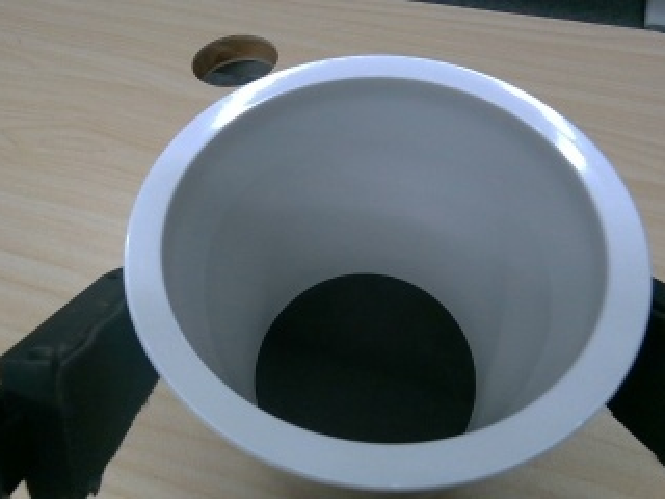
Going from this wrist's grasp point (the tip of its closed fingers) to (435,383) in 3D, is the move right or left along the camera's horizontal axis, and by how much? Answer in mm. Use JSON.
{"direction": "right", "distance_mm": 18}

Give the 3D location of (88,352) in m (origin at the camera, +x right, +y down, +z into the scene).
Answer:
(-0.034, 0.014, 0.063)

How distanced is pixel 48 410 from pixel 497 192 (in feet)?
0.281

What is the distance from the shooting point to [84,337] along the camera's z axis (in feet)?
0.205

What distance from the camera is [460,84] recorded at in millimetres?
85

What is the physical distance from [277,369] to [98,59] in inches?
9.55

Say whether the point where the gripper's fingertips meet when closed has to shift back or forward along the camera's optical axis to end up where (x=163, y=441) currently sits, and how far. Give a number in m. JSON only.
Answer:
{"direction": "forward", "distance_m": 0.037}

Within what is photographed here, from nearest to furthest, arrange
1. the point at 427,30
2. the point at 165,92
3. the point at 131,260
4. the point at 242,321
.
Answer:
the point at 131,260 → the point at 242,321 → the point at 165,92 → the point at 427,30

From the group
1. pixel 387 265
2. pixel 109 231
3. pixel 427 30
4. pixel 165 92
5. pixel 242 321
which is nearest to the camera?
pixel 242 321

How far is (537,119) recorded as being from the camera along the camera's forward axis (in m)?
0.081

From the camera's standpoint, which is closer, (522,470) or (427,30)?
(522,470)

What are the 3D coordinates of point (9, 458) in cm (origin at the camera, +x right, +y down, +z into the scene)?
(-4.3, 2.8, 5.9)

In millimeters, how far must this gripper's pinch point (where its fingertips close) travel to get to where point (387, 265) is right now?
20

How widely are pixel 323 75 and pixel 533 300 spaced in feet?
0.197

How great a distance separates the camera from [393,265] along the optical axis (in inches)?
5.13

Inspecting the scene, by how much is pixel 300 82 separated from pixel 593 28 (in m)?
0.263

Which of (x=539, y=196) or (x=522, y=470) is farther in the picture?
(x=522, y=470)

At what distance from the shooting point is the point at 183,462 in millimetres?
146

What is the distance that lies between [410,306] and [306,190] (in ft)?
0.157

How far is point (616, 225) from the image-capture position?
0.070 meters

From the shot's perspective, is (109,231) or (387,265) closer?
(387,265)

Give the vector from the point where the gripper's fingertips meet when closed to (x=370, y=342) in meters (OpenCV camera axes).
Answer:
(0.003, 0.019, 0.010)

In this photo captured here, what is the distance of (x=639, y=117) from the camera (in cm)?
22.6

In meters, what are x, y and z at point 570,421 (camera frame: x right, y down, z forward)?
(0.030, 0.021, 0.056)

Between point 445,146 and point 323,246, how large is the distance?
44 millimetres

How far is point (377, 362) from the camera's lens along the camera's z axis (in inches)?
4.68

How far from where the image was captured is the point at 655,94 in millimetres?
236
